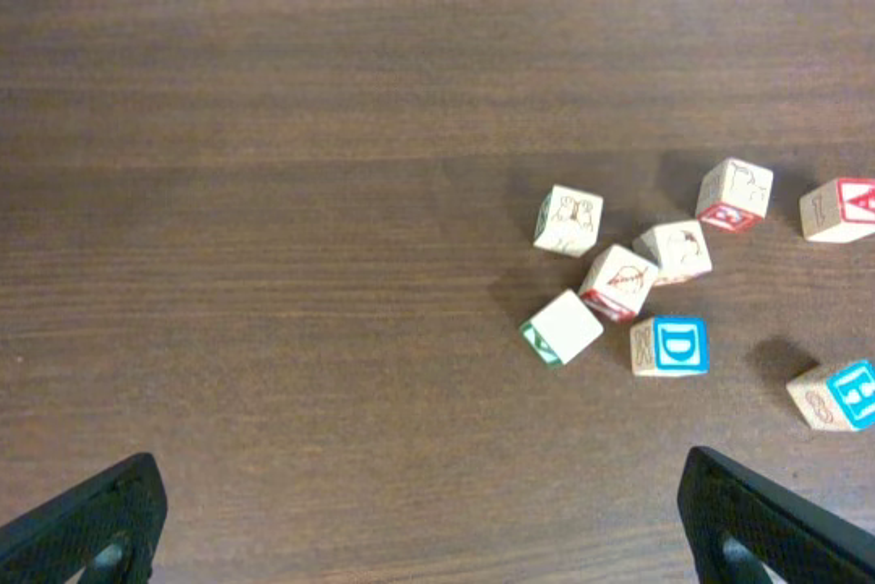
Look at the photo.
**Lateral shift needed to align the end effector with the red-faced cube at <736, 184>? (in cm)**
It comes to 18.8 cm right.

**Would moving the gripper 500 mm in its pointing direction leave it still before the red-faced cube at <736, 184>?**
no

